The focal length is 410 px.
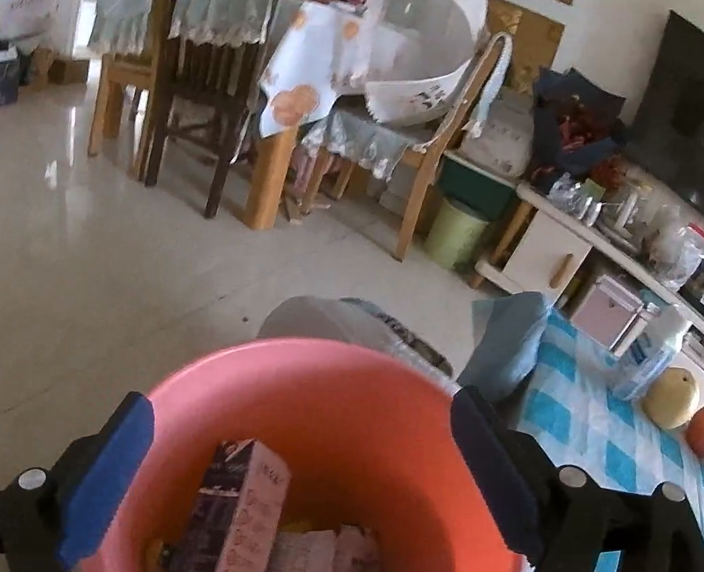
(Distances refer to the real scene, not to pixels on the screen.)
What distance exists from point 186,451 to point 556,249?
139.2cm

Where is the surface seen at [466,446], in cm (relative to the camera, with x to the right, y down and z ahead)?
(3.1, 4.1, 9.6)

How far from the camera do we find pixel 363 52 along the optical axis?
0.984 m

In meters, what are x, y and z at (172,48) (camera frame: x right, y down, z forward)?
(-0.565, -0.785, 1.058)

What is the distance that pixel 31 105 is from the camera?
5.730 feet

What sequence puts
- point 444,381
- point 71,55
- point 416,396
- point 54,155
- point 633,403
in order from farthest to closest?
point 71,55, point 54,155, point 633,403, point 444,381, point 416,396

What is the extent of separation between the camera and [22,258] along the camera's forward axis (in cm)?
84.1

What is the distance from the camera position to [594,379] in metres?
0.430

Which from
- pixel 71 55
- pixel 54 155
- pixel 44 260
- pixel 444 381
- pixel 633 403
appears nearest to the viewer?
pixel 444 381

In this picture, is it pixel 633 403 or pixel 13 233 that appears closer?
pixel 633 403

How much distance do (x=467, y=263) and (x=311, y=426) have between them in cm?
142.1

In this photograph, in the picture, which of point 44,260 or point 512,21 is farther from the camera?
point 512,21

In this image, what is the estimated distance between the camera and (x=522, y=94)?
4.434 feet

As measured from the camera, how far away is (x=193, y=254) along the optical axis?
43.77 inches

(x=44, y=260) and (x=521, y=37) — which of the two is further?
(x=521, y=37)

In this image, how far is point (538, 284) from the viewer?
137.5 centimetres

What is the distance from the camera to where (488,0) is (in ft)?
4.318

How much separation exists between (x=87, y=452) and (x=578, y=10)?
1869 millimetres

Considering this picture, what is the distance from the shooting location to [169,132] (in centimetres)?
124.2

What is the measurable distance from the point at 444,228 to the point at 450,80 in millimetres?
611

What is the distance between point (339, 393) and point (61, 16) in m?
3.085

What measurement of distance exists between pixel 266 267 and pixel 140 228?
42.8 cm

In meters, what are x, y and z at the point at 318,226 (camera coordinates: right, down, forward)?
(-0.123, -0.222, 1.498)
